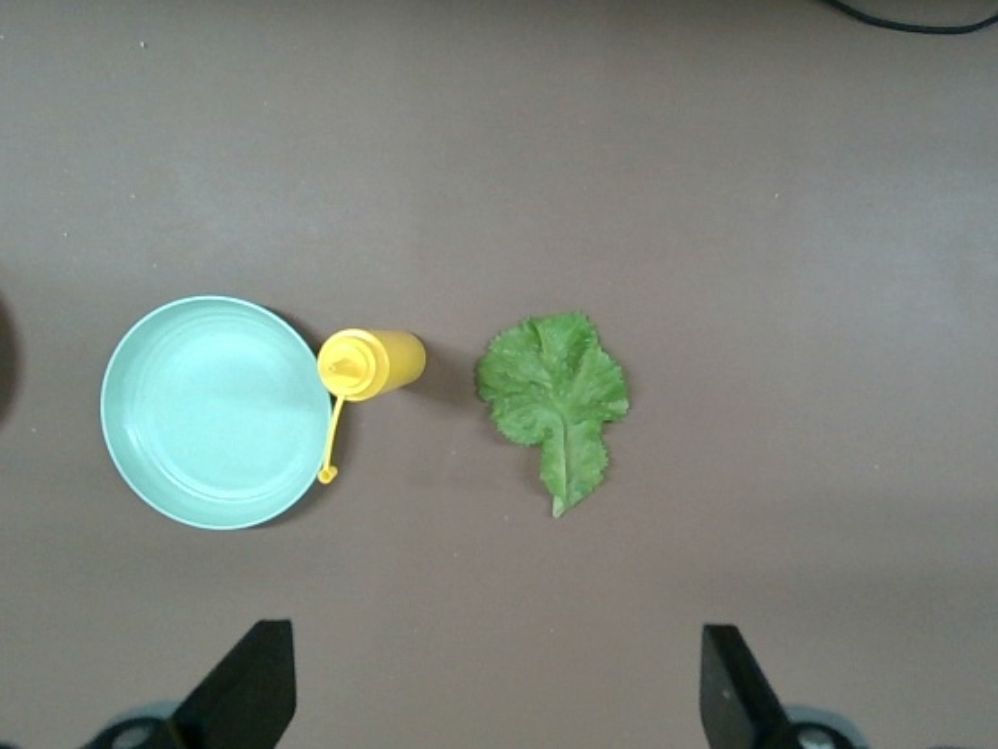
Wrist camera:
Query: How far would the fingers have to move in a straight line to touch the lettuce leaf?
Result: around 42.2 cm
